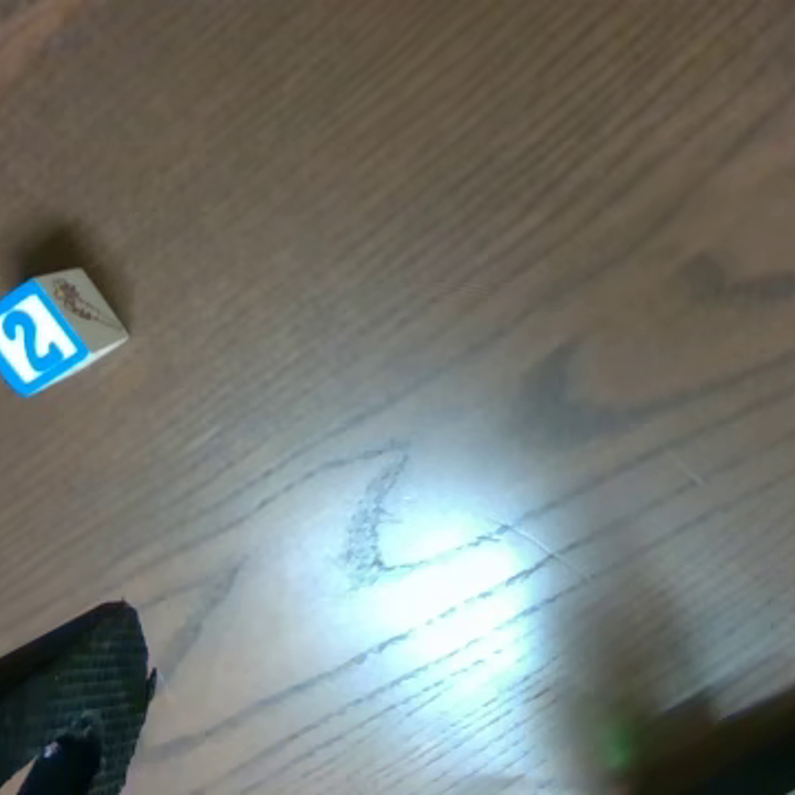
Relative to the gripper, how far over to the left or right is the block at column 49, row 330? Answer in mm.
140 mm left.

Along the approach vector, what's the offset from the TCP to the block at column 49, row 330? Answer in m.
0.144 m.

